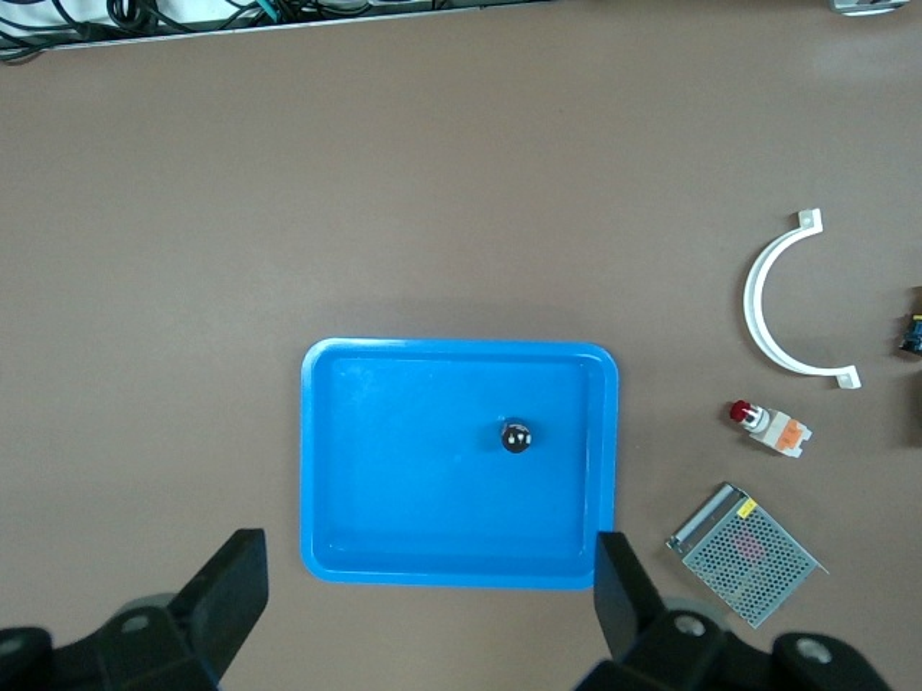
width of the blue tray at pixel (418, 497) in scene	0.332m
